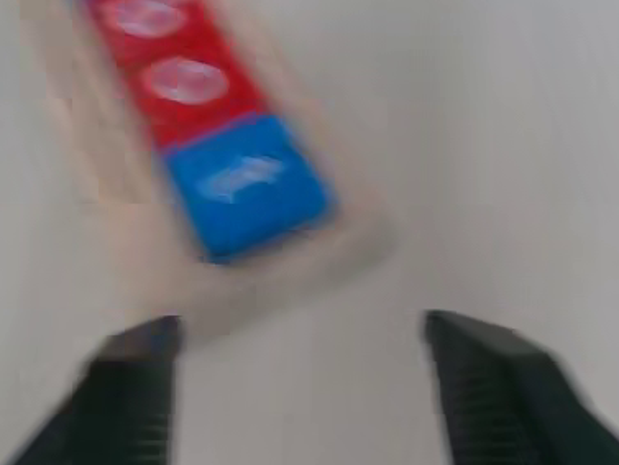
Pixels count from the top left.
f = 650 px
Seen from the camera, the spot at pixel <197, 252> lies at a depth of 14.8 centimeters.
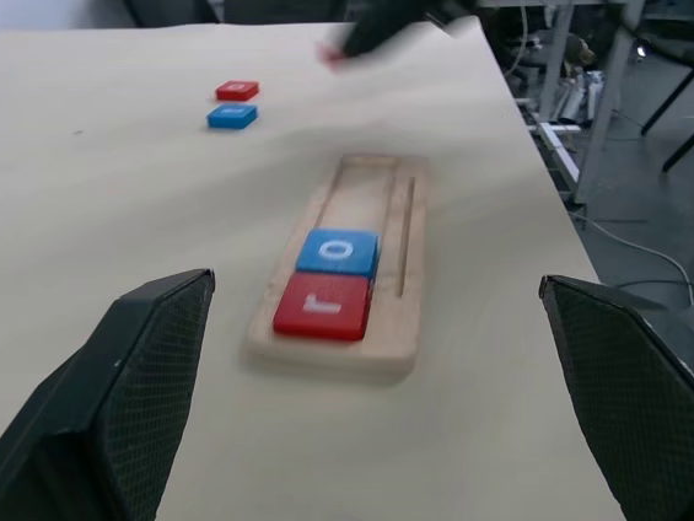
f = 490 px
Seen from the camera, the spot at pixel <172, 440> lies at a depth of 7.6 centimeters.
